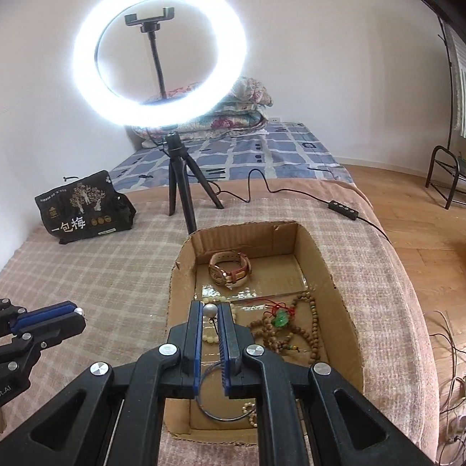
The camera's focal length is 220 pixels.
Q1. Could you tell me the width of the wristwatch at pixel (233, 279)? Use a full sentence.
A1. Measured across, the wristwatch at pixel (233, 279) comes to 5.8 centimetres.

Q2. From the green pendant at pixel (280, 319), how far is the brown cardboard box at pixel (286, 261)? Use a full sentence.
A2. distance from the green pendant at pixel (280, 319) to the brown cardboard box at pixel (286, 261) is roughly 10.5 centimetres

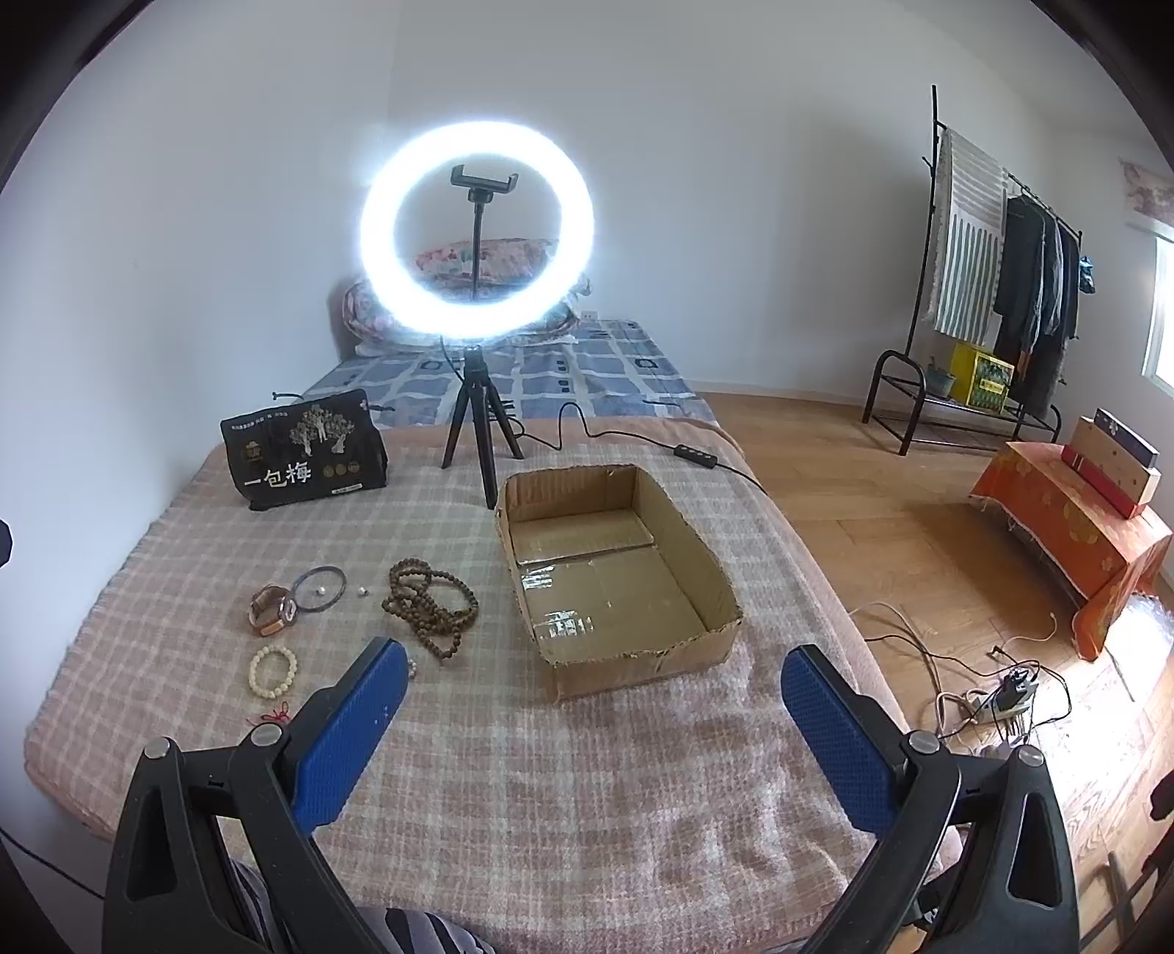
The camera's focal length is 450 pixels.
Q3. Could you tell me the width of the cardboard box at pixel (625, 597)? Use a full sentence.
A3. Measured across, the cardboard box at pixel (625, 597) comes to 18.8 centimetres.

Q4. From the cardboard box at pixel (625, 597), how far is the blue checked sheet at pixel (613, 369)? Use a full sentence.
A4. distance from the cardboard box at pixel (625, 597) to the blue checked sheet at pixel (613, 369) is roughly 82.8 centimetres

